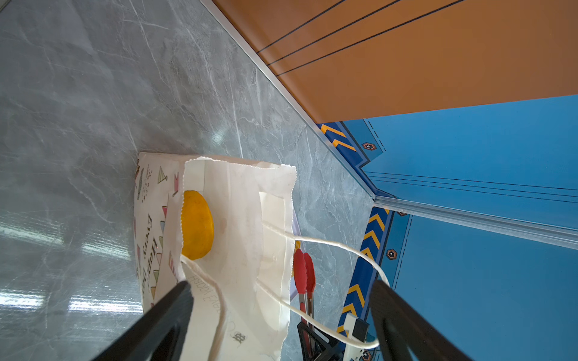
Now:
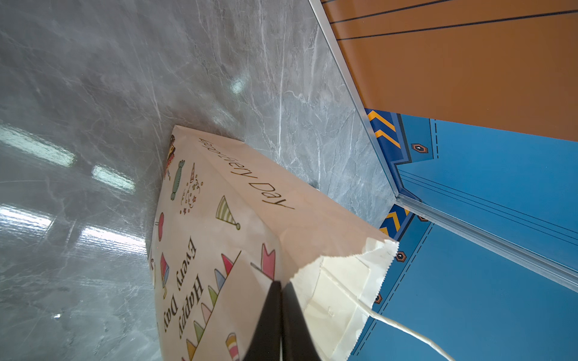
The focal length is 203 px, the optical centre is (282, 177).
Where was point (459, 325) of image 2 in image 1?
[460, 306]
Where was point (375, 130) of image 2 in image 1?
[331, 141]
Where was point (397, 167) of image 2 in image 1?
[363, 169]
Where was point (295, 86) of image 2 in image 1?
[247, 113]
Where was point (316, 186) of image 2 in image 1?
hidden
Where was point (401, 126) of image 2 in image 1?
[348, 131]
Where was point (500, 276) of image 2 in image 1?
[481, 247]
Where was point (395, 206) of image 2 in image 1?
[374, 208]
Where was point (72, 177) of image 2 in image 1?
[67, 205]
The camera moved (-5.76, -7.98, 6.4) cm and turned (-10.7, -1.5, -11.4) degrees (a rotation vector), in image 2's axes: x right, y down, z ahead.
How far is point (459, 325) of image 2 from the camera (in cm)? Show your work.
Match in image 1: (460, 306)
Lens distortion: small, but non-square pixels can throw off triangulation
Depth by eye ≈ 70.6 cm
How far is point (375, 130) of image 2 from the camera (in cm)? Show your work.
Match in image 1: (331, 141)
Lens distortion: small
With the camera's turn undone = (331, 141) rotated by (10.7, 1.5, 11.4) degrees = (350, 112)
Parallax in x = 350 - 375 = -25 px
Pixels from centre = 350 - 282 = 68 px
Depth = (focal length × move right - pixels from centre × move ahead) / parallax = (203 × (-5.76) - 68 × 6.4) / (-25) = (-1169.28 - 435.2) / (-25) = -1604.48 / (-25) = 64.2 cm
